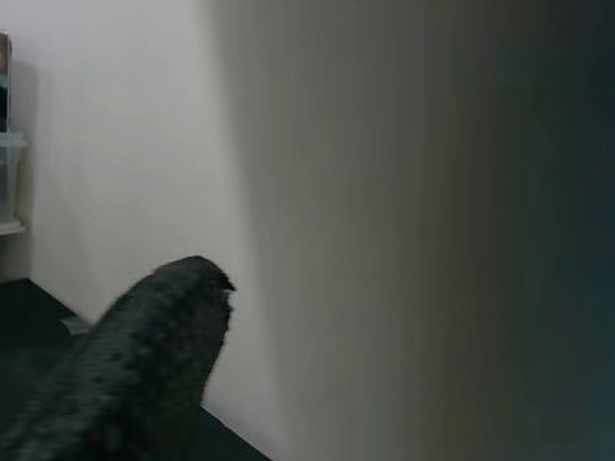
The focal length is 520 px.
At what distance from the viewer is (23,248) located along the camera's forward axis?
3.238 feet

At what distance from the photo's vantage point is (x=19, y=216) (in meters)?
0.98

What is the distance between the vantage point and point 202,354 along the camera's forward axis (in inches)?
3.18

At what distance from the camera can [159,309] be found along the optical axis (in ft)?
0.25

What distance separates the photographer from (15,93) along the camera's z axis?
949 millimetres

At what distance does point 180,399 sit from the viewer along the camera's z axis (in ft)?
0.24

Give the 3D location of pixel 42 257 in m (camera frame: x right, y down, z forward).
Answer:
(-0.477, 0.048, 0.954)

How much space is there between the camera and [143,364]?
0.07 meters

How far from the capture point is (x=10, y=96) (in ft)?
3.15

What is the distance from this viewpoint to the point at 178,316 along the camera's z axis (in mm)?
77
